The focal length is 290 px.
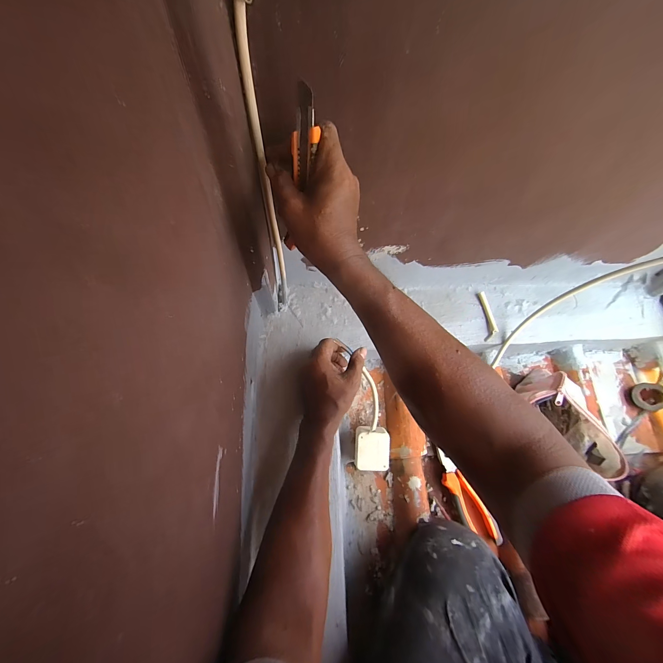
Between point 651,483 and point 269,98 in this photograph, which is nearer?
point 269,98

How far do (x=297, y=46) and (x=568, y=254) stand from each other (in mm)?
553

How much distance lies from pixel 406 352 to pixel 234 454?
235 mm

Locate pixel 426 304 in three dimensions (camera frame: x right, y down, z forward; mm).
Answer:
(192, -55, 583)

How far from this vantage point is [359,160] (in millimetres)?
350

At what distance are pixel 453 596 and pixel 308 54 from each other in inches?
24.61

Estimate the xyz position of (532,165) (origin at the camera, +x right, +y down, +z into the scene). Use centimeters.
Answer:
(29.3, -24.3, 42.2)

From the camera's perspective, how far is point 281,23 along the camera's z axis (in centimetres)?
24.6

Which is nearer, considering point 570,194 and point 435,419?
point 435,419

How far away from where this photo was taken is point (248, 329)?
1.438 ft

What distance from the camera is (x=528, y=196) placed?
0.449 meters

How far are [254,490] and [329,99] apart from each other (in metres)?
0.506

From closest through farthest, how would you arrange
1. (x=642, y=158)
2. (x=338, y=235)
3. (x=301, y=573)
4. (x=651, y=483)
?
(x=338, y=235)
(x=301, y=573)
(x=642, y=158)
(x=651, y=483)

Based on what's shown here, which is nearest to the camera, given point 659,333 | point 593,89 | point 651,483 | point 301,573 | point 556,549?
point 556,549

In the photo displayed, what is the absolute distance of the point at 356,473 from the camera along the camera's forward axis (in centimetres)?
54.9

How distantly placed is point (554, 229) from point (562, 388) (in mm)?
285

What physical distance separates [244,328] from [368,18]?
0.347 meters

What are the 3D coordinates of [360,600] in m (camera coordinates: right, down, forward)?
(0.048, 0.442, 0.476)

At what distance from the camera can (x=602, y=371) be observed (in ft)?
2.082

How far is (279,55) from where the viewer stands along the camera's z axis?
264 mm

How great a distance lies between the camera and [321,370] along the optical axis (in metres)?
0.436

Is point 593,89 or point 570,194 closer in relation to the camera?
point 593,89

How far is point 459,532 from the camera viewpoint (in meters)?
0.421
